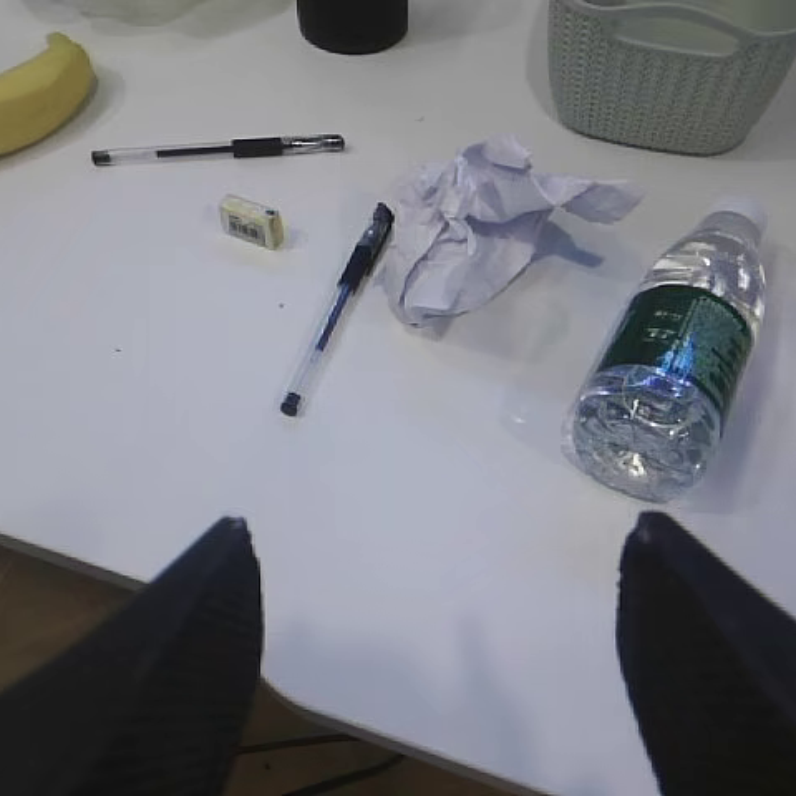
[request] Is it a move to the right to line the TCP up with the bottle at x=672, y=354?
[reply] Yep
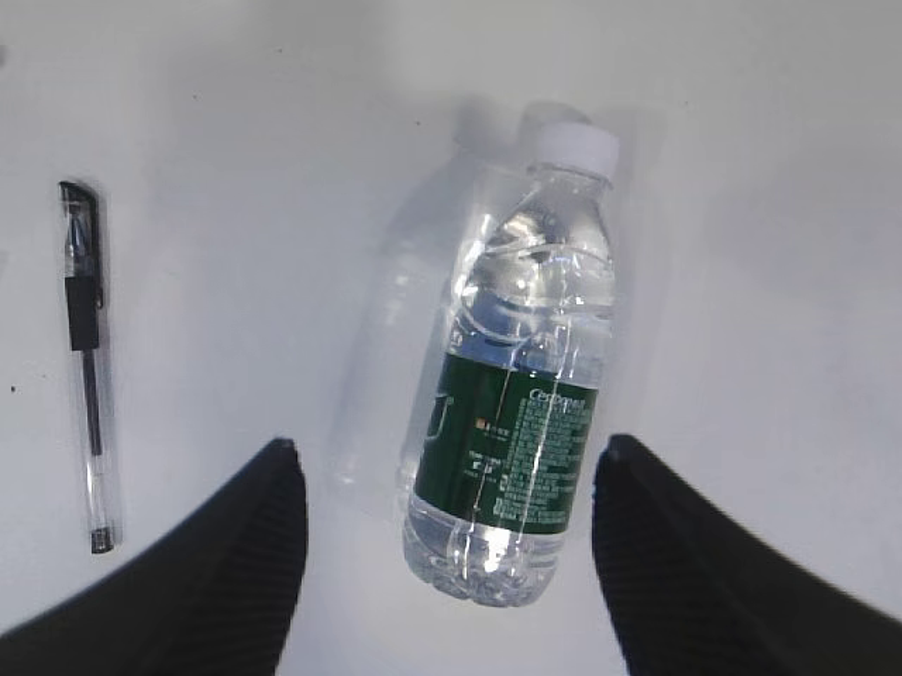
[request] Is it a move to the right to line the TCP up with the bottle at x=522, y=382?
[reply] Yep
